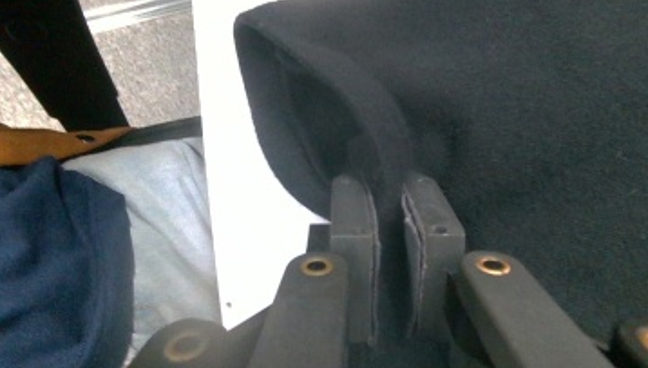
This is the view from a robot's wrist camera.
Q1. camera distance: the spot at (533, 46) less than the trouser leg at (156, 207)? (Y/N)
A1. Y

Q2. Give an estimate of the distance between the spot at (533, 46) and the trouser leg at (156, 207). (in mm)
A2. 224 mm

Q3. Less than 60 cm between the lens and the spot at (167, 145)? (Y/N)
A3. Y

